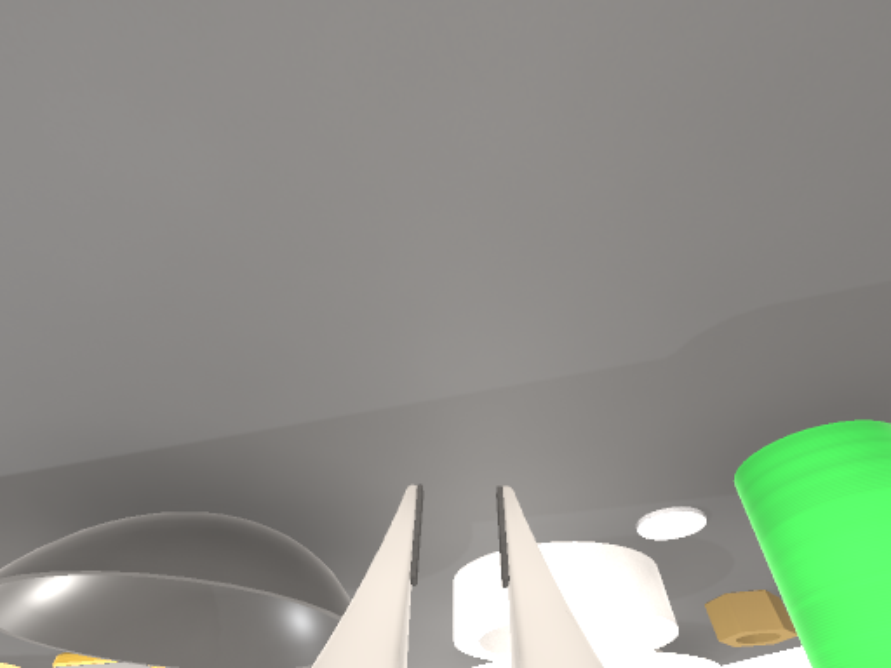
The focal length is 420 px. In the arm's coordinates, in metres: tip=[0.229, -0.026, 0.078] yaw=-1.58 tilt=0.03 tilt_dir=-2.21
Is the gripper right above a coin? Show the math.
Coin: pixel (670, 522)
Spot straight below the gripper: (458, 442)
Offset right in the image ≈ 0.080 m
Offset up in the image ≈ -0.052 m
Image right, in the arm's axes = (cos(yaw), sin(yaw)) = (cos(-1.58), sin(-1.58)) = (-0.009, -1.000)
Image up, in the arm's axes = (-sin(yaw), cos(yaw)) = (1.000, -0.009)
Move = offset right × image right + offset up × image up = 0.080 × (-0.009, -1.000) + (-0.052) × (1.000, -0.009) = (-0.053, -0.080) m
Target = tip + move = (0.229, -0.026) + (-0.053, -0.080) = (0.176, -0.106) m
Length of the move = √((-0.053)² + (-0.080)²) = 0.096 m
Lined up (within 0.02 m)? 0.096 ≥ 0.02, so no
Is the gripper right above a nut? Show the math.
Nut: pixel (750, 618)
Spot straight below the gripper: (458, 442)
Offset right in the image ≈ 0.144 m
Offset up in the image ≈ -0.140 m
Image right, in the arm's axes = (cos(yaw), sin(yaw)) = (cos(-1.58), sin(-1.58)) = (-0.009, -1.000)
Image up, in the arm's axes = (-sin(yaw), cos(yaw)) = (1.000, -0.009)
Move = offset right × image right + offset up × image up = 0.144 × (-0.009, -1.000) + (-0.140) × (1.000, -0.009) = (-0.141, -0.143) m
Target = tip + move = (0.229, -0.026) + (-0.141, -0.143) = (0.088, -0.169) m
Length of the move = √((-0.141)² + (-0.143)²) = 0.201 m
Lined up (within 0.02 m)? 0.201 ≥ 0.02, so no
